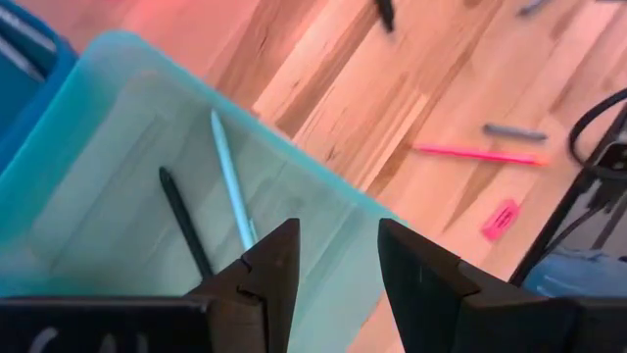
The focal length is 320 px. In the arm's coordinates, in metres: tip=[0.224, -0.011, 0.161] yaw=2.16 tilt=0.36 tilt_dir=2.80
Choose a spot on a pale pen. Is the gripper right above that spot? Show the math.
Pale pen: at (230, 178)
Spot straight below the gripper: (269, 174)
Gap right in the image: about -0.034 m
Gap up in the image: about -0.002 m
Image right, in the arm's axes = (cos(yaw), sin(yaw)) = (cos(2.16), sin(2.16)) = (-0.556, 0.831)
Image up, in the arm's axes = (-sin(yaw), cos(yaw)) = (-0.831, -0.556)
Move = gap right * image right + gap up * image up = -0.034 * (-0.556, 0.831) + (-0.002) * (-0.831, -0.556) = (0.021, -0.027) m
Goal = tip + move = (0.224, -0.011) + (0.021, -0.027) = (0.245, -0.038) m
Length of the move = sqrt(0.021^2 + (-0.027)^2) = 0.034 m
Lined up (within 0.02 m)? 0.034 >= 0.02, so no
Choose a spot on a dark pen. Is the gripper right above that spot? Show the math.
Dark pen: at (183, 221)
Spot straight below the gripper: (269, 174)
Gap right in the image: about -0.072 m
Gap up in the image: about -0.035 m
Image right, in the arm's axes = (cos(yaw), sin(yaw)) = (cos(2.16), sin(2.16)) = (-0.556, 0.831)
Image up, in the arm's axes = (-sin(yaw), cos(yaw)) = (-0.831, -0.556)
Move = gap right * image right + gap up * image up = -0.072 * (-0.556, 0.831) + (-0.035) * (-0.831, -0.556) = (0.069, -0.040) m
Goal = tip + move = (0.224, -0.011) + (0.069, -0.040) = (0.293, -0.051) m
Length of the move = sqrt(0.069^2 + (-0.040)^2) = 0.080 m
Lined up (within 0.02 m)? 0.080 >= 0.02, so no
